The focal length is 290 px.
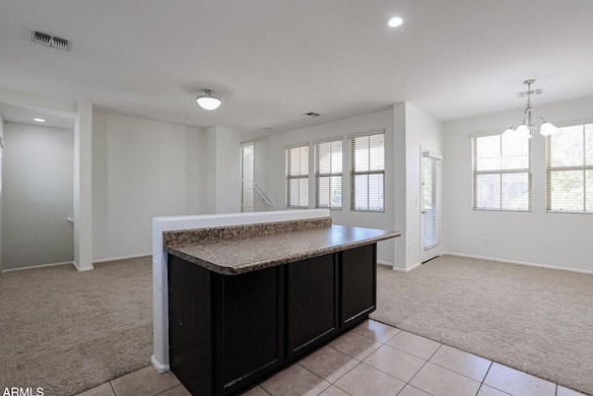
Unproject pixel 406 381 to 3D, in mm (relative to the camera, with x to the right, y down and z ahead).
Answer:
(728, 1211, 1954)

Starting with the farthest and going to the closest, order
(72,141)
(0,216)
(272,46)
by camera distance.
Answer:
1. (72,141)
2. (0,216)
3. (272,46)

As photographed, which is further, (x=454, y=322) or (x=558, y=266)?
(x=558, y=266)

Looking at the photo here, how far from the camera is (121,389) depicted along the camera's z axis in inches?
72.9

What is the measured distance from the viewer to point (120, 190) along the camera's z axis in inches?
208

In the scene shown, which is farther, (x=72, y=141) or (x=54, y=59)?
(x=72, y=141)

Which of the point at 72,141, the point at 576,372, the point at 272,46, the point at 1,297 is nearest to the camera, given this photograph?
the point at 576,372

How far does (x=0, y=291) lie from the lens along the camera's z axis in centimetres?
360

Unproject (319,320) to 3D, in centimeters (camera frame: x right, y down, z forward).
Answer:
(18, 95, 228)

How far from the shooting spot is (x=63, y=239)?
5.36 m

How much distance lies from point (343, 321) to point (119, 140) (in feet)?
16.3

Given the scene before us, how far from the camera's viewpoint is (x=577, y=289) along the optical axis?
146 inches

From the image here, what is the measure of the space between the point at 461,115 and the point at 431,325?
4.11 m

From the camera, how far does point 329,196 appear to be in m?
6.02

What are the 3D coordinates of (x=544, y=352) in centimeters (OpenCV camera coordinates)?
(192, 119, 228)

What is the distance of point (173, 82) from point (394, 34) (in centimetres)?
268

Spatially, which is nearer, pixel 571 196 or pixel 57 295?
pixel 57 295

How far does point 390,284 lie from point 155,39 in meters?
3.84

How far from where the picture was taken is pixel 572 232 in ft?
14.8

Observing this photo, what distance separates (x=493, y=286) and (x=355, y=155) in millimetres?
2977

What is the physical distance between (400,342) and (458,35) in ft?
8.92

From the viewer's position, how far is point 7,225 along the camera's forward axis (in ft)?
15.9

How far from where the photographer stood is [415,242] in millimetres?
4841
